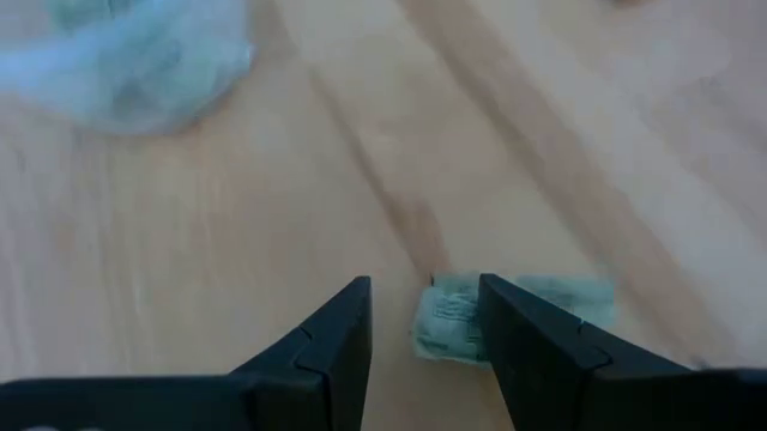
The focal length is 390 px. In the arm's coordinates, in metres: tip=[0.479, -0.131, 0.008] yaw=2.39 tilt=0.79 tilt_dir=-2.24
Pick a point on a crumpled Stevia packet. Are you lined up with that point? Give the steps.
Crumpled Stevia packet: pixel (454, 322)
Where the gripper would land if lowered straight down: (422, 289)
Gap right in the image ≈ 0.009 m
Gap up in the image ≈ -0.009 m
Image right, in the arm's axes = (cos(yaw), sin(yaw)) = (cos(2.39), sin(2.39)) = (-0.731, 0.683)
Image up, in the arm's axes = (-sin(yaw), cos(yaw)) = (-0.683, -0.731)
Move = gap right × image right + gap up × image up = 0.009 × (-0.731, 0.683) + (-0.009) × (-0.683, -0.731) = (0.000, 0.013) m
New position = tip + move = (0.479, -0.131) + (0.000, 0.013) = (0.479, -0.118) m
Distance to move = √(0.000² + 0.013²) = 0.013 m
Lined up (within 0.02 m)? 0.013 < 0.02, so yes
